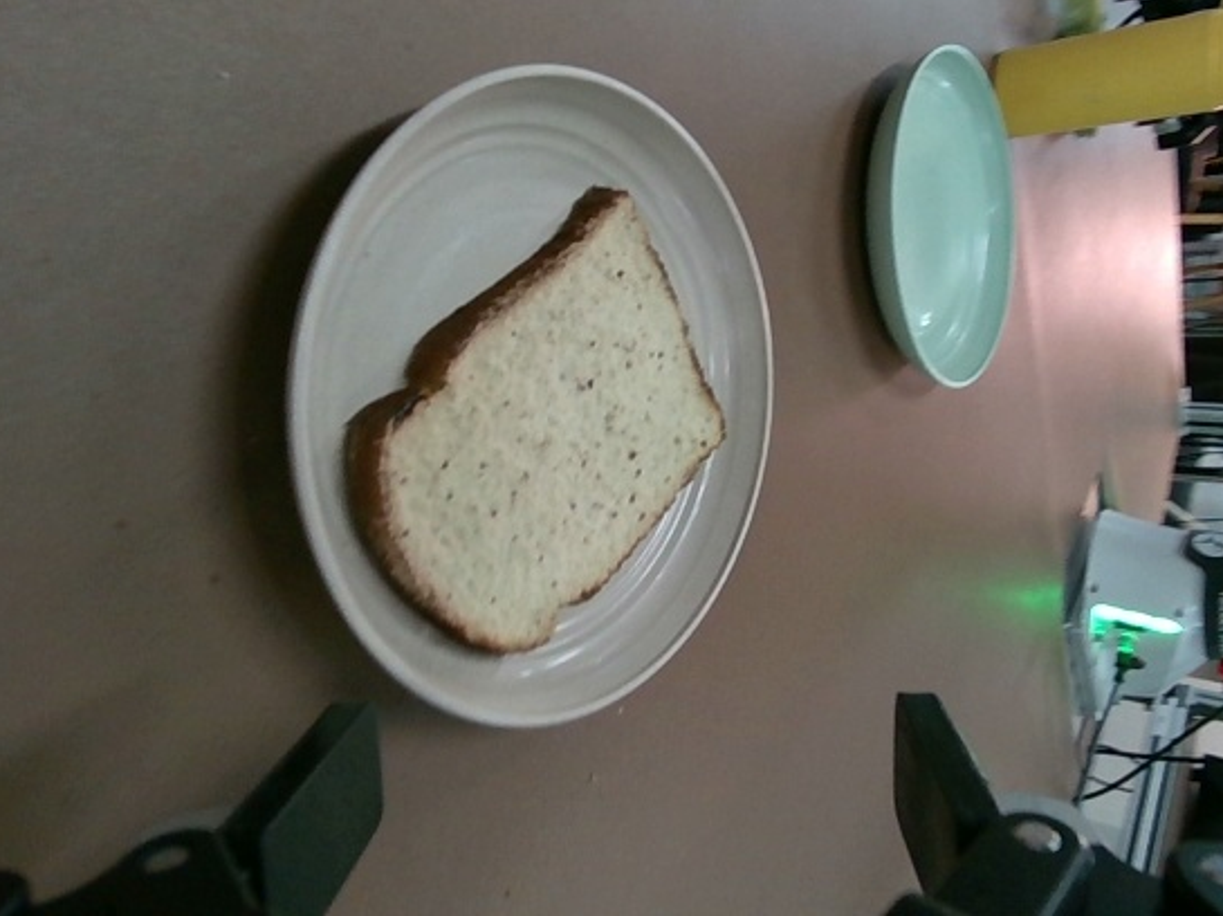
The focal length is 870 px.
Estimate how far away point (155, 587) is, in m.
0.195
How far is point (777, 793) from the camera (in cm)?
42.1
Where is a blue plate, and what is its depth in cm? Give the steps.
Location: (943, 198)
Opposite edges: (940, 50), (940, 380)
Span in the image = 380 − 50 = 330 px
True span ≈ 19.5 cm
Depth = focal length × true span / span in the image = 870 × 19.5 / 330 = 51.4 cm
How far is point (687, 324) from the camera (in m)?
0.318
